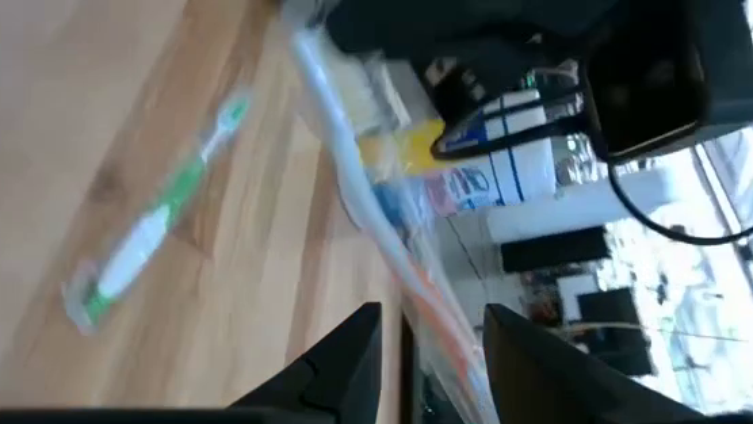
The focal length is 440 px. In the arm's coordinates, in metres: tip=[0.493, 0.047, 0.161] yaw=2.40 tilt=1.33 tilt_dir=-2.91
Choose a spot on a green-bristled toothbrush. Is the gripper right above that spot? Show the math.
Green-bristled toothbrush: pixel (95, 289)
Where the gripper would land: (2, 389)
Error right in the image ≈ 0.016 m
Error up in the image ≈ 0.050 m
Image right, in the arm's axes = (cos(yaw), sin(yaw)) = (cos(2.40), sin(2.40)) = (-0.737, 0.675)
Image up, in the arm's axes = (-sin(yaw), cos(yaw)) = (-0.675, -0.737)
Move = error right × image right + error up × image up = 0.016 × (-0.737, 0.675) + 0.050 × (-0.675, -0.737) = (-0.046, -0.026) m
Target = tip + move = (0.493, 0.047) + (-0.046, -0.026) = (0.447, 0.021) m
Length of the move = √((-0.046)² + (-0.026)²) = 0.053 m
Lined up (within 0.02 m)? 0.053 ≥ 0.02, so no
